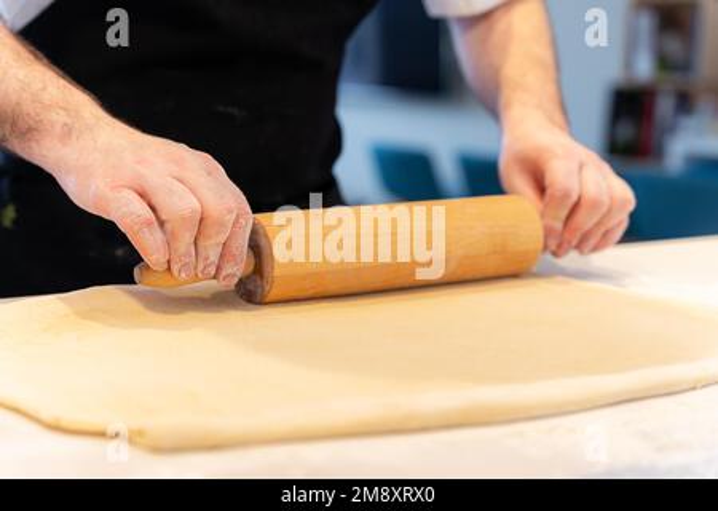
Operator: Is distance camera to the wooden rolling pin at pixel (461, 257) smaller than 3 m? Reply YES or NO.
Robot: YES
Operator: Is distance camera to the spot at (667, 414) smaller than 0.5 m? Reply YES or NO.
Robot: NO
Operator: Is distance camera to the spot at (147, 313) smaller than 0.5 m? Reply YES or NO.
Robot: NO
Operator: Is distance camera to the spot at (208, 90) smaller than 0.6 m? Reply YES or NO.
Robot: NO
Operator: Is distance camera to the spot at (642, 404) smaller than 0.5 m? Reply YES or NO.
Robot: NO
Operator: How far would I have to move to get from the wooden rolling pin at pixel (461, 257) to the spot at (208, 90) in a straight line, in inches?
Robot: roughly 12.0 in
